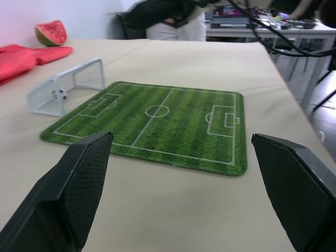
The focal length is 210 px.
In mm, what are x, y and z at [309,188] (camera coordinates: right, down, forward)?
(44, 19, 64)

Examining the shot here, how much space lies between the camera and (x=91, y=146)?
76 millimetres

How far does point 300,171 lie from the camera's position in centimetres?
6.7

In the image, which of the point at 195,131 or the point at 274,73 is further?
the point at 274,73

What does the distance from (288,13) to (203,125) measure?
196 mm

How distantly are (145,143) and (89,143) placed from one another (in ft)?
0.47

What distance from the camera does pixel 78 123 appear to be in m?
0.26

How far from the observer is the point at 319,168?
0.07m

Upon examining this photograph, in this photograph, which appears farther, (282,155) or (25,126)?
(25,126)

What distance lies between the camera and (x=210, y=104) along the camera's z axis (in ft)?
0.98

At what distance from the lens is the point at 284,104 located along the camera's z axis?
0.30 m

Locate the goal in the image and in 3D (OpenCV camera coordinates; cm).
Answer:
(67, 86), at (-18.4, -7.5, 38.0)

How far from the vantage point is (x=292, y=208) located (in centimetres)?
7.1

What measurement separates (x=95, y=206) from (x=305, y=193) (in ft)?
0.24

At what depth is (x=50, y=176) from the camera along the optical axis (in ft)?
0.20

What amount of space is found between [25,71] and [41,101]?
225 mm

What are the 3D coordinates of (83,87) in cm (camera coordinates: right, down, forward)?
(-15.2, -7.1, 37.3)
